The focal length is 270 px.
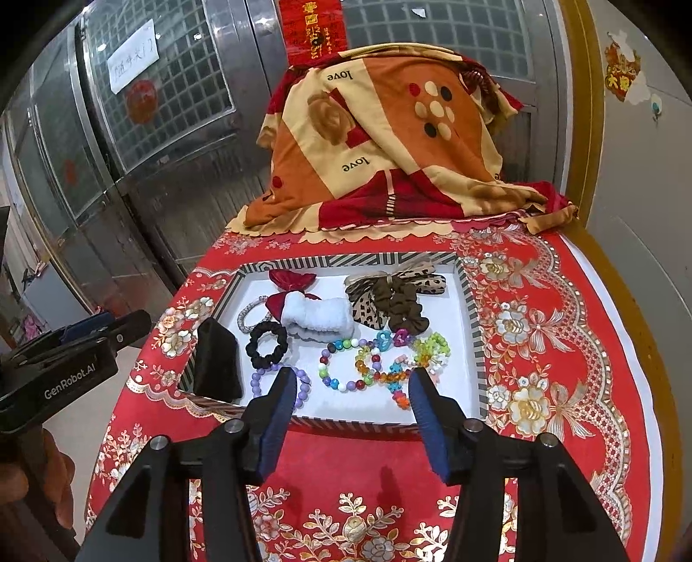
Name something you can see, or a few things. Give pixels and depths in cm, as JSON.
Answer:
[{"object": "red cloth", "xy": [541, 346], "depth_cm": 25.0}]

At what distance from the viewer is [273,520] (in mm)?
181

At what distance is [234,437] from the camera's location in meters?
0.069

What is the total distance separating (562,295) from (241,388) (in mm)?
441

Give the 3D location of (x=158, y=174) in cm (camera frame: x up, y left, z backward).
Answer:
(50.6, 73.0, -73.6)

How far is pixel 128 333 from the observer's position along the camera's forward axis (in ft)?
0.423

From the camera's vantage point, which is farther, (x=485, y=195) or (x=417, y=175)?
(x=417, y=175)

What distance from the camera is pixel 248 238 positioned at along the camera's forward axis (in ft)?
1.798

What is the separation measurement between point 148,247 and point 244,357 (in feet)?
3.677

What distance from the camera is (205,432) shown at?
0.254 m

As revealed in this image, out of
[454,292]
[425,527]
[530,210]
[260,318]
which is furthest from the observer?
[530,210]

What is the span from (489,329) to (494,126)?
572 mm

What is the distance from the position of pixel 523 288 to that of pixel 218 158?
2.934ft

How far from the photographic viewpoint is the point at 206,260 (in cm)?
50.5

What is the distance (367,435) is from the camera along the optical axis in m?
0.232

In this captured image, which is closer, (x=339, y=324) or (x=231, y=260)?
(x=339, y=324)

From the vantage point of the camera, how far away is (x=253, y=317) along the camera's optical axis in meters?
0.366

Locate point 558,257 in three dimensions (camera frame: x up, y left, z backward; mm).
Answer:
(83, -351, -339)
